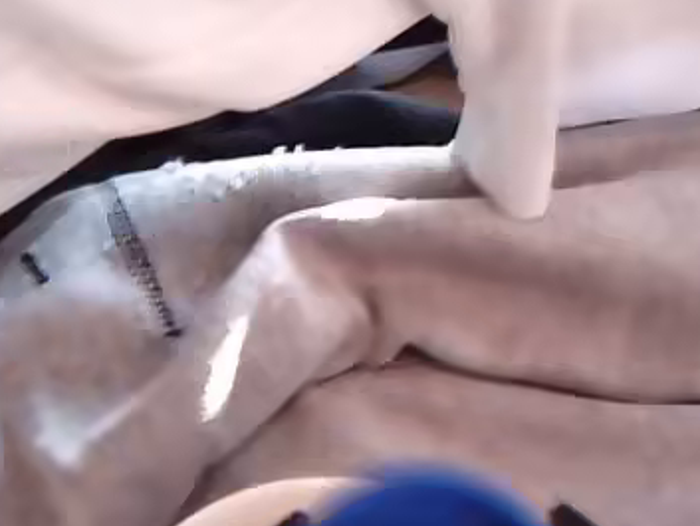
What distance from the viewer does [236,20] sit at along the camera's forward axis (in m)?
0.238

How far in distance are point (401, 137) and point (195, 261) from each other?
0.123 meters

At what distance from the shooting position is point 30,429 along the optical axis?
0.280 meters

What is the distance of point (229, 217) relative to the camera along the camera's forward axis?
33.0 cm

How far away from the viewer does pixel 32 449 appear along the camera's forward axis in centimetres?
27.5

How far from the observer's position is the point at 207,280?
315 mm

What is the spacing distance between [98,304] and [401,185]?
0.116 meters

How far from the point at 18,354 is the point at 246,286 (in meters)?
0.075

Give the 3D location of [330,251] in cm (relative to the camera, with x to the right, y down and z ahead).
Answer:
(-0.7, -0.4, 31.2)

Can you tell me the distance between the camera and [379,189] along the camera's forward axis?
1.100 feet

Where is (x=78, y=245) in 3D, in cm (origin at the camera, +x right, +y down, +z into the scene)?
(-9.4, -0.6, 31.9)

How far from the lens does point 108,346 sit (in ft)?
0.970

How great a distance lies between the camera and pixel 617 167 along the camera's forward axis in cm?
33.0

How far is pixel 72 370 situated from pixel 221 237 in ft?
0.230

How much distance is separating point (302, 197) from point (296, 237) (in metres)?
0.028

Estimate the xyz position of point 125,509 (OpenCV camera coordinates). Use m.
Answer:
(-0.067, 0.074, 0.268)

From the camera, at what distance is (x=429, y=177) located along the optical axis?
1.087ft
